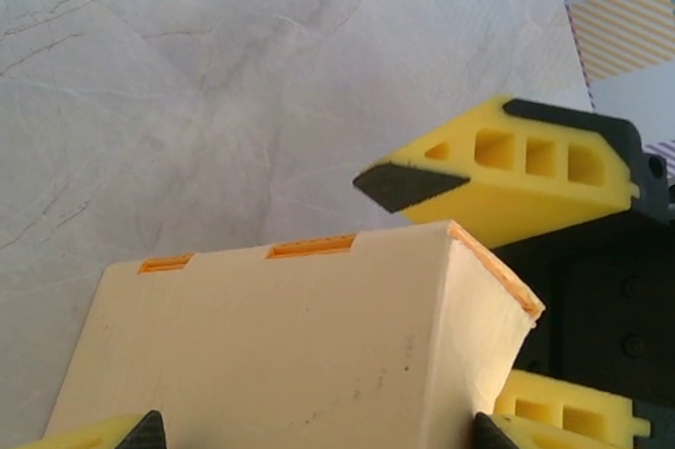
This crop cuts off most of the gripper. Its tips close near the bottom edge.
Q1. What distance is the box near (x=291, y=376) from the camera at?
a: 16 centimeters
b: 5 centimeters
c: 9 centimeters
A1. c

